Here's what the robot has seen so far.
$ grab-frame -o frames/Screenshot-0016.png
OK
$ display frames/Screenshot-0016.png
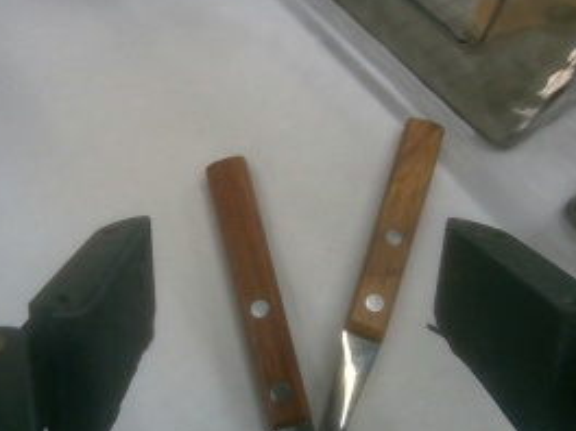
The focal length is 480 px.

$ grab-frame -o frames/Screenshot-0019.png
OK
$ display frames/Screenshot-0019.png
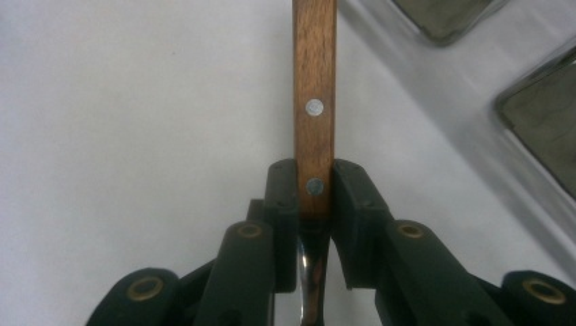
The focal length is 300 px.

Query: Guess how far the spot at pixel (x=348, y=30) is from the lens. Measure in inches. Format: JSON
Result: {"estimate_in": 5.7}
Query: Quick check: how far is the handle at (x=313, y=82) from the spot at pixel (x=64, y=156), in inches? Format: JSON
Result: {"estimate_in": 5.0}
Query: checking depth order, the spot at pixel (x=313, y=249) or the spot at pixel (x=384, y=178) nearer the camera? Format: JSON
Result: {"estimate": "spot at pixel (x=313, y=249)"}
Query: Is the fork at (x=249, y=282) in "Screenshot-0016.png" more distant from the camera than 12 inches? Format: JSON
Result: {"estimate": false}
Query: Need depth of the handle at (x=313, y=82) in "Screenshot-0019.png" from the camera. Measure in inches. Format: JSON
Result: {"estimate_in": 3.3}
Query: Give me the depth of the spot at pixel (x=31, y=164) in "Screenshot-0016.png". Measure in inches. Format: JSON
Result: {"estimate_in": 7.3}
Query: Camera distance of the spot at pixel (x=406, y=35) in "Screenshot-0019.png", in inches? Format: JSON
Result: {"estimate_in": 5.6}
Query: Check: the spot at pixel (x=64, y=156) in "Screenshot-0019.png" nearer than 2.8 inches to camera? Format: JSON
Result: {"estimate": false}
